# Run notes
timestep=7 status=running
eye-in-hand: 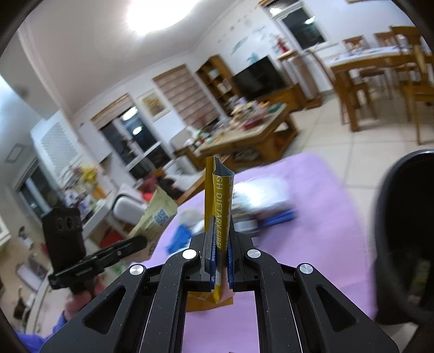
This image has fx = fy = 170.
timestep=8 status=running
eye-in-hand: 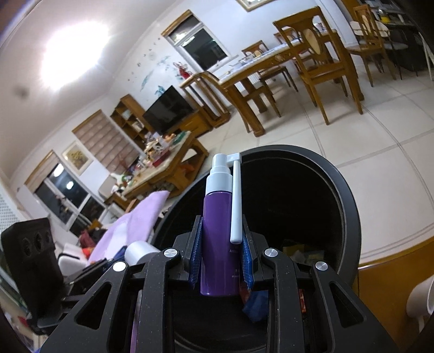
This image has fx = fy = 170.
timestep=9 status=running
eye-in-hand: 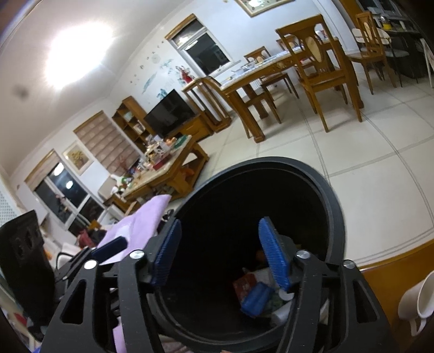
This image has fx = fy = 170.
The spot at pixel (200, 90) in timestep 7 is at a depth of 14.2 feet.
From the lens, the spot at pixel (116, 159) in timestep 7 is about 11.0 feet away.
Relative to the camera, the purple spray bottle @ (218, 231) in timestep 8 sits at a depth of 0.3 feet.
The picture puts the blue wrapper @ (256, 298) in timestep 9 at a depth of 1.0 feet.
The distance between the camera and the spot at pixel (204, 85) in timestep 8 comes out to 10.1 feet.
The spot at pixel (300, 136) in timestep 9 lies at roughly 5.4 feet from the camera.
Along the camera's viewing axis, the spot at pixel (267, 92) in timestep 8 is 6.3 feet out.
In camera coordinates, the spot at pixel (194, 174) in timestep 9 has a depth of 7.6 feet.
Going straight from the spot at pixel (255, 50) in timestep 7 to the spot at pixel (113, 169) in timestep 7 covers 14.1 feet.
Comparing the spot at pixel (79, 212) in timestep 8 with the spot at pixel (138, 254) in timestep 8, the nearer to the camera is the spot at pixel (138, 254) in timestep 8.
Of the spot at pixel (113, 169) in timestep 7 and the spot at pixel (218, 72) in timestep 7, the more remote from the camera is the spot at pixel (218, 72) in timestep 7.
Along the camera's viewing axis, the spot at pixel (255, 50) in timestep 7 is 9.8 feet out.
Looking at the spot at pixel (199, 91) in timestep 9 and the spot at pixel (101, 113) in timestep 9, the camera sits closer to the spot at pixel (199, 91) in timestep 9.
